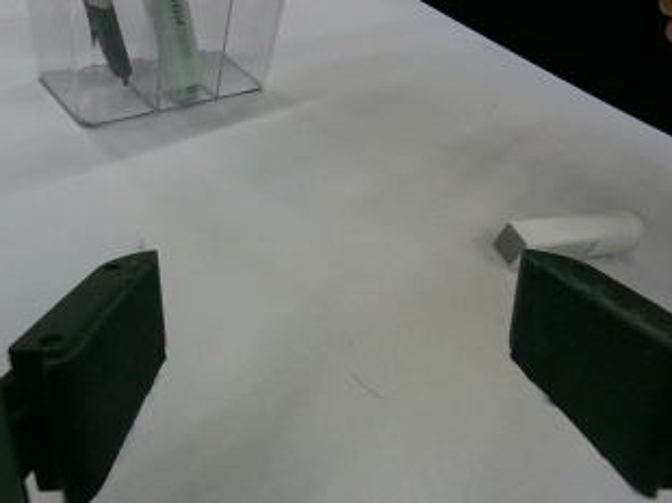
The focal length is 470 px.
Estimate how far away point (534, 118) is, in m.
0.407
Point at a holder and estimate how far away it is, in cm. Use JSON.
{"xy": [150, 48], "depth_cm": 23.7}
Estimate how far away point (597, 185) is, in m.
0.347
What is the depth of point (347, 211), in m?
0.251
